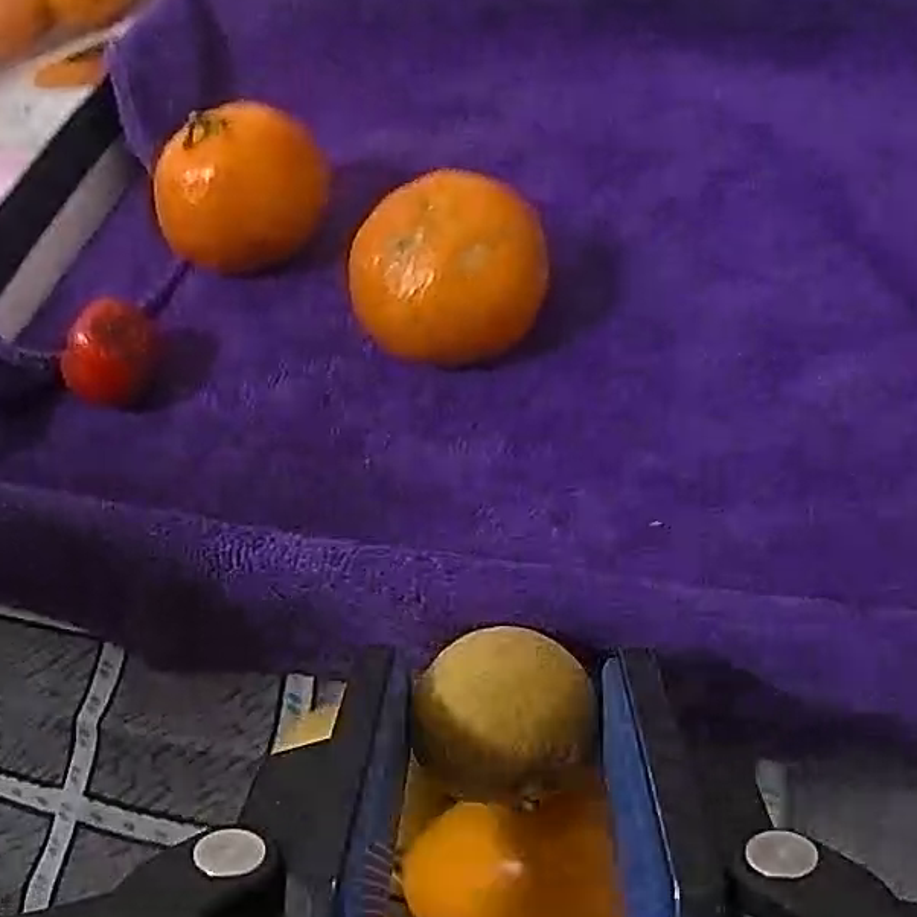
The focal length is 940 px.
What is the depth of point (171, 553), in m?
0.15
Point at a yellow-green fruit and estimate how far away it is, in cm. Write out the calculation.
Position in the image: (500, 709)
Endpoints: (495, 626), (513, 798)
Size in pixels = √((513 - 495)² + (798 - 626)²) = 173 px
Actual size ≈ 2.2 cm
Depth = focal length × actual size / size in pixels = 940 × 2.2 / 173 = 12.0 cm
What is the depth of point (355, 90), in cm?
27.1
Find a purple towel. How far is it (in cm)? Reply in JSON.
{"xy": [718, 348], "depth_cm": 19.7}
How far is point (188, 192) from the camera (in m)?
0.21
